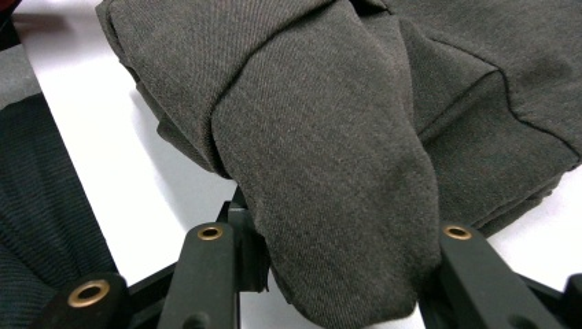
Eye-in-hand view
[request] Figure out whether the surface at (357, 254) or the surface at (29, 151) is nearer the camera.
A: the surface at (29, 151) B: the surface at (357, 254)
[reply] B
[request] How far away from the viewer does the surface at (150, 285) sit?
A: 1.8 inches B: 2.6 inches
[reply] B
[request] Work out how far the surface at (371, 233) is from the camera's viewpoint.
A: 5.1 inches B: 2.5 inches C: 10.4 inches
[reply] B
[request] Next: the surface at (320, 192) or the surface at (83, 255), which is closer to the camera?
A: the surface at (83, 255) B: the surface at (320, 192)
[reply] B
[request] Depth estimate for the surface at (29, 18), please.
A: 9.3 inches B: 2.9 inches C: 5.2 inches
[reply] A
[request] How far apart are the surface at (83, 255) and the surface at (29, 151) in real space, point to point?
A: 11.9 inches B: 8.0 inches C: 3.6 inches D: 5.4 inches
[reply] C
